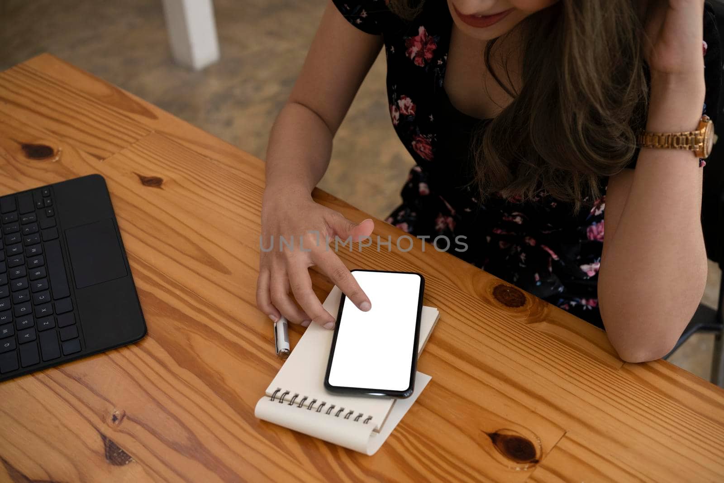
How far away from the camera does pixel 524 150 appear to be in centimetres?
83

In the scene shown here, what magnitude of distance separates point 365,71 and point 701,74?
1.61 ft

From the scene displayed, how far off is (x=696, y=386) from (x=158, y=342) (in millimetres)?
574

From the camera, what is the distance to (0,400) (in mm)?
673

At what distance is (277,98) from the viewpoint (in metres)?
2.31

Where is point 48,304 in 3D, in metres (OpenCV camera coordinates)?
(-0.36, 0.07, 0.75)

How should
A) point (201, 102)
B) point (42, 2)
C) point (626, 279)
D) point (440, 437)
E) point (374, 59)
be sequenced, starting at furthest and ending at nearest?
point (42, 2) → point (201, 102) → point (374, 59) → point (626, 279) → point (440, 437)

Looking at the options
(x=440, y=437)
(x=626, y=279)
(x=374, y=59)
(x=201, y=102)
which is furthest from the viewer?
(x=201, y=102)

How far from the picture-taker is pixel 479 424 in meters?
0.65

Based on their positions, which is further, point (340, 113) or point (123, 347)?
point (340, 113)

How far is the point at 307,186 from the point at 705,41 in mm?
526

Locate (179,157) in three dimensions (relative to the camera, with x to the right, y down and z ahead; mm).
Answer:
(-261, -120, 941)

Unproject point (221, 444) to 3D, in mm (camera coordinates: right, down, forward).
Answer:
(-135, 195, 633)

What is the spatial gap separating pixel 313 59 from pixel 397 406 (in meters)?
0.55

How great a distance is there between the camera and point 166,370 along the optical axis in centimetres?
69

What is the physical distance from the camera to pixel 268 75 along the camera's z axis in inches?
94.3

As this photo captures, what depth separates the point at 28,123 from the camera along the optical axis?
99cm

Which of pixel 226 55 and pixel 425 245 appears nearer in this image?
pixel 425 245

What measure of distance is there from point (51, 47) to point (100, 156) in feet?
5.98

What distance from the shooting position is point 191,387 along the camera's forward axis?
68 centimetres

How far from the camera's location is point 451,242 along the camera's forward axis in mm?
1105

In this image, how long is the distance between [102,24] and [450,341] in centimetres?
239

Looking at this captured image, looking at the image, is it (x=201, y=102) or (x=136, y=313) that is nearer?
(x=136, y=313)
